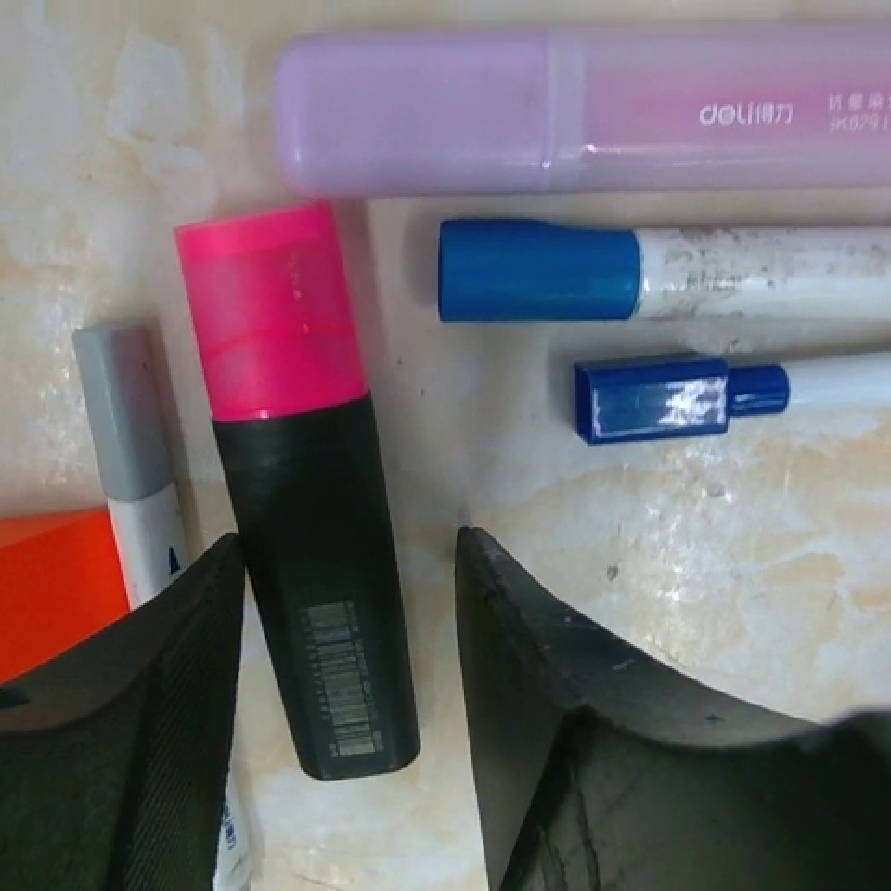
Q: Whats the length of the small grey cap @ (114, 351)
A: About 31 millimetres.
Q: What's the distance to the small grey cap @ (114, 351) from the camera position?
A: About 136 millimetres.
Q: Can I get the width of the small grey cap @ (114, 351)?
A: About 12 millimetres.
